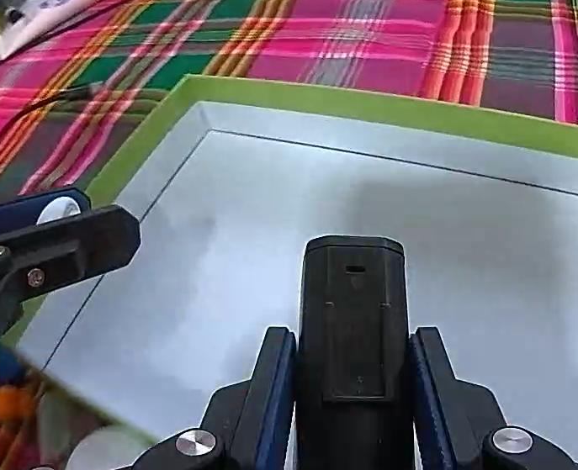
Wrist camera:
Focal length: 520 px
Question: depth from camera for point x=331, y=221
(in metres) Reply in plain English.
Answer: Point x=331, y=221 has a depth from the camera of 0.205 metres.

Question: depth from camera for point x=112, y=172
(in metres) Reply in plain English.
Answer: Point x=112, y=172 has a depth from the camera of 0.211 metres.

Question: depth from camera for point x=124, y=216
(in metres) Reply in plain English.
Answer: Point x=124, y=216 has a depth from the camera of 0.149 metres.

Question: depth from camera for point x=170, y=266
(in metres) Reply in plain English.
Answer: Point x=170, y=266 has a depth from the camera of 0.210 metres.

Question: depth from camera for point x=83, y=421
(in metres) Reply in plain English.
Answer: Point x=83, y=421 has a depth from the camera of 0.154 metres.

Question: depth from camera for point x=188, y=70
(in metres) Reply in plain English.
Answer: Point x=188, y=70 has a depth from the camera of 0.300 metres.

